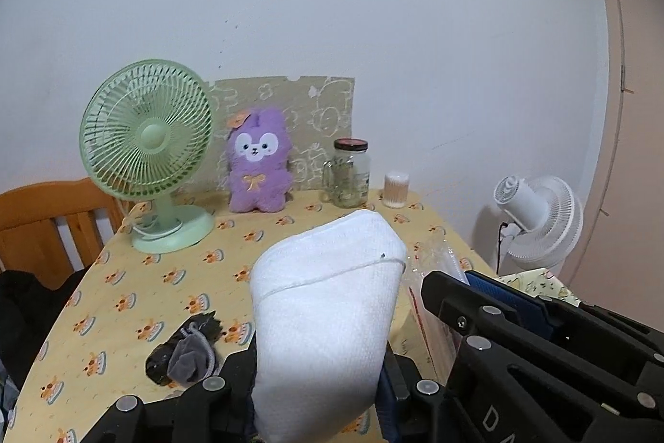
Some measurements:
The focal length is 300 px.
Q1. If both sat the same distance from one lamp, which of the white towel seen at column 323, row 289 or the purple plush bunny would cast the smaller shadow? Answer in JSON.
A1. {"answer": "the white towel"}

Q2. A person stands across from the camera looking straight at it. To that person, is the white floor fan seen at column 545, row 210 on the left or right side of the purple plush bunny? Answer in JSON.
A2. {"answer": "left"}

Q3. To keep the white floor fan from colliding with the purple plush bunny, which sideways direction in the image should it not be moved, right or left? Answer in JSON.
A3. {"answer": "left"}

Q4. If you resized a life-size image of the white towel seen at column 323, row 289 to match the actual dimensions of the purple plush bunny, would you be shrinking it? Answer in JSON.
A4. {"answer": "no"}

